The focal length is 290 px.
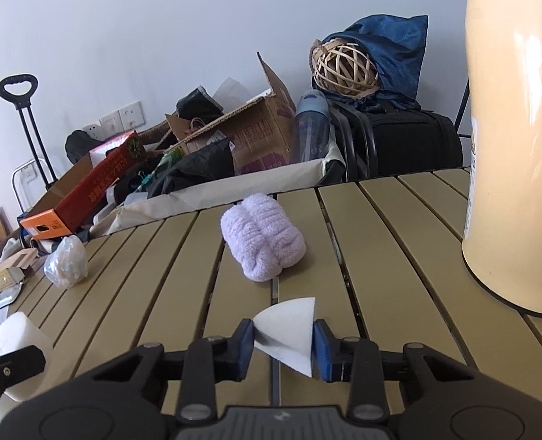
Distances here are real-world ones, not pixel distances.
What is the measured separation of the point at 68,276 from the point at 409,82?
2.789 ft

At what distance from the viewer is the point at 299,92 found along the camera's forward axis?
2.893ft

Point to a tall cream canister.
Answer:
(531,142)

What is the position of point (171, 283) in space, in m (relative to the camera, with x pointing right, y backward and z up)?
(-0.101, -0.278, -0.062)

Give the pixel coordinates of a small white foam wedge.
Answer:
(288, 332)

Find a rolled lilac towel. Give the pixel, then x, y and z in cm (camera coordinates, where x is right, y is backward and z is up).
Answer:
(263,244), at (-0.6, -22.1, -1.9)

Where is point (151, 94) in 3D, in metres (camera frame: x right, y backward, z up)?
(-0.404, -0.880, 0.439)

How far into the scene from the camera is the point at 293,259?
0.231 meters

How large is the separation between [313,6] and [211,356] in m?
0.998

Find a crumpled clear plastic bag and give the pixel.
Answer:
[66,262]

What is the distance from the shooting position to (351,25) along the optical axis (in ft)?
2.279

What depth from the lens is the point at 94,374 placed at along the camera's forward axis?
6.3 cm

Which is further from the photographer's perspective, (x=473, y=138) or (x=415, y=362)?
(x=473, y=138)

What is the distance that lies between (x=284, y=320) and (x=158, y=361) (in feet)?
0.227

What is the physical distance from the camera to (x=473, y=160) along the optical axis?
6.77 inches

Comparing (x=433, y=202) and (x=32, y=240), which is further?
(x=32, y=240)

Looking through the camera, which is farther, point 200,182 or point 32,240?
point 32,240

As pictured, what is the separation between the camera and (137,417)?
0.152 ft

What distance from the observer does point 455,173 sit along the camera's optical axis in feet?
1.222

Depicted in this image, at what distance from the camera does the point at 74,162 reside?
2.797 feet

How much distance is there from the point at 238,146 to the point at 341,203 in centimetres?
29.4
